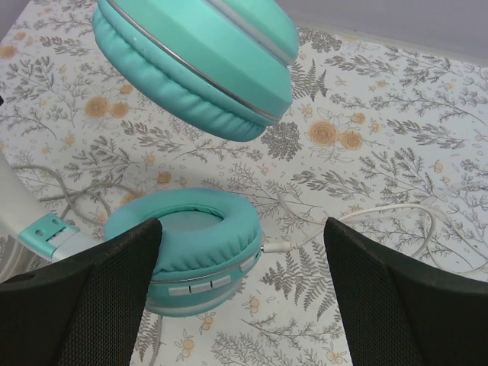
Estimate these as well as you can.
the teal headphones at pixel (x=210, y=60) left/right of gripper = left
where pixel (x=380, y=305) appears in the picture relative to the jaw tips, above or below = below
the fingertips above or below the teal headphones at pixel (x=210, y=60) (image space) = below
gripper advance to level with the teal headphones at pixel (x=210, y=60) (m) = 0.03
